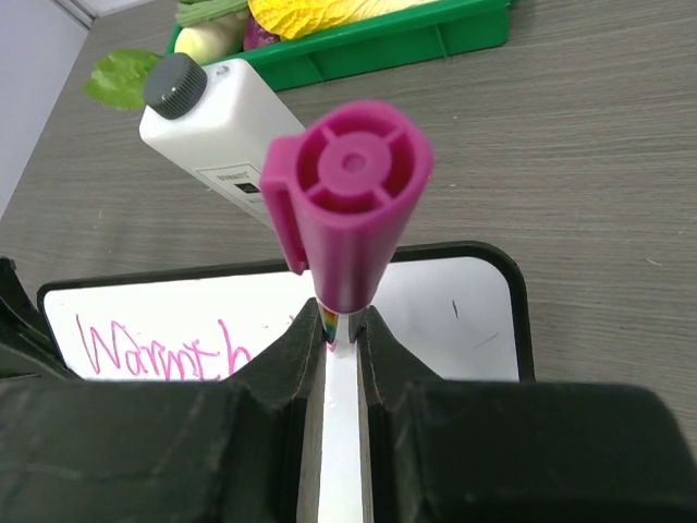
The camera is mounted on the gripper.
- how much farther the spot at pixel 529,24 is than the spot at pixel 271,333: 14 cm
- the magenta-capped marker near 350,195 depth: 5 cm
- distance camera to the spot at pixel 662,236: 26 cm
